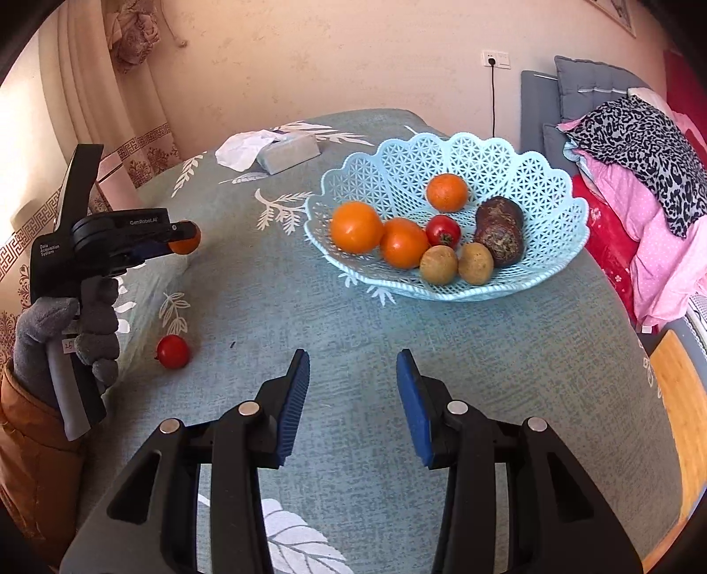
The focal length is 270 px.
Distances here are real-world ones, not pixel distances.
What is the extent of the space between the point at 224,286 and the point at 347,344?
13.4 centimetres

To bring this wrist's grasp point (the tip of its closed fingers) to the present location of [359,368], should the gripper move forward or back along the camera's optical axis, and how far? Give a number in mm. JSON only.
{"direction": "forward", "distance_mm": 27}

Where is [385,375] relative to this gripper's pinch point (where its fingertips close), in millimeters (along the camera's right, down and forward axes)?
(19, 12, 19)

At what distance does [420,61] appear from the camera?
0.833 m

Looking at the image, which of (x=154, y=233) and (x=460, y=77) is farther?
(x=460, y=77)

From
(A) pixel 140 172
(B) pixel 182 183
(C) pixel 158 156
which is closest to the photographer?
(B) pixel 182 183

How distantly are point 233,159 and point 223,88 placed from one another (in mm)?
806

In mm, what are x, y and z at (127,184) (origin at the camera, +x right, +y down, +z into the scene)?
(-429, -203, 361)

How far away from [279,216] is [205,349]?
16.9cm

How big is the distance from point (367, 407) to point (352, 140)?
438mm

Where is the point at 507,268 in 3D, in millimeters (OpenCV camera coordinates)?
(115, -16, 175)

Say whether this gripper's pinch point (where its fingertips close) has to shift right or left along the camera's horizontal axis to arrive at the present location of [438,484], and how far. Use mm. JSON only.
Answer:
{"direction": "right", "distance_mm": 40}

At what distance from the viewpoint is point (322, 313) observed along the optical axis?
18.9 cm

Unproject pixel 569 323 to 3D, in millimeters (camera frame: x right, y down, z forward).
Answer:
(143, 22, 134)

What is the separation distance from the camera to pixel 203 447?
0.063 metres

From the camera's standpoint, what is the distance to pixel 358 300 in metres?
0.192

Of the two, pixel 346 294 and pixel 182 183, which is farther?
pixel 182 183

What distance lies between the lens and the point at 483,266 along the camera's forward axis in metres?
0.158

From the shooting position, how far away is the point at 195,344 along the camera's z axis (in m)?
0.190

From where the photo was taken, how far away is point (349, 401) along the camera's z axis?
0.140m

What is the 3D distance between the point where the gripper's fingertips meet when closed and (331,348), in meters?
0.043

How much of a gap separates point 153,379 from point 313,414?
0.463ft

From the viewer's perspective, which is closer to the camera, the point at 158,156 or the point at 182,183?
the point at 182,183

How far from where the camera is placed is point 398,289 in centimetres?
13.1

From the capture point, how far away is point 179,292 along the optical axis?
237 mm

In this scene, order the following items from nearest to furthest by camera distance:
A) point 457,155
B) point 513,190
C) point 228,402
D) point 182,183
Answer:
point 228,402
point 513,190
point 457,155
point 182,183

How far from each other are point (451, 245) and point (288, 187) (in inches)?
9.33
